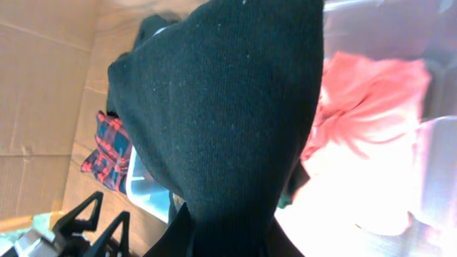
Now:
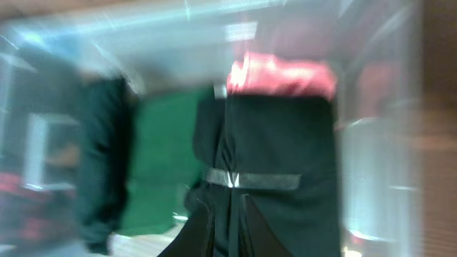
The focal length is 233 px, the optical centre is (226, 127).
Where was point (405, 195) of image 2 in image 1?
out of view
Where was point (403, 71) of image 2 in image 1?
out of view
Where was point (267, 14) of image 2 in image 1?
[363, 15]
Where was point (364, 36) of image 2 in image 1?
out of view
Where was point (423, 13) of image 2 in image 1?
out of view
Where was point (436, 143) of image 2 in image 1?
out of view
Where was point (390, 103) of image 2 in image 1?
out of view
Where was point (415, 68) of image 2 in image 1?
out of view
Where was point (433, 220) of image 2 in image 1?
out of view
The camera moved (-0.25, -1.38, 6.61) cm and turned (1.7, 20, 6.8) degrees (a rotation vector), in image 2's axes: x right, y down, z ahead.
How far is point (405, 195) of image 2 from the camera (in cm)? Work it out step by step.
In image 1: out of view, so can't triangulate
Estimated depth ≈ 23.8 cm
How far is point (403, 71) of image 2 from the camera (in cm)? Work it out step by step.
In image 1: out of view, so can't triangulate
Estimated depth ≈ 24.7 cm
